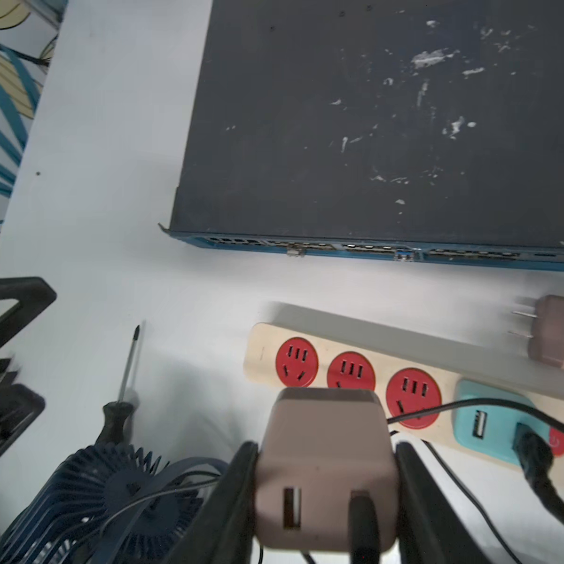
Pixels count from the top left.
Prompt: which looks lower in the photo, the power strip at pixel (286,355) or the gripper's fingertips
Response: the gripper's fingertips

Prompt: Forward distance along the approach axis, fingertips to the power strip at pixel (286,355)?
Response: 137 mm

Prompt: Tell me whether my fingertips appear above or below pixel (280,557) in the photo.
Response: above

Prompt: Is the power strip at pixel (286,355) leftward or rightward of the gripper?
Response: left

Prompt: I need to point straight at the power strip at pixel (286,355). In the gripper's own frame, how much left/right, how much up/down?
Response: left: 32 mm / down: 77 mm

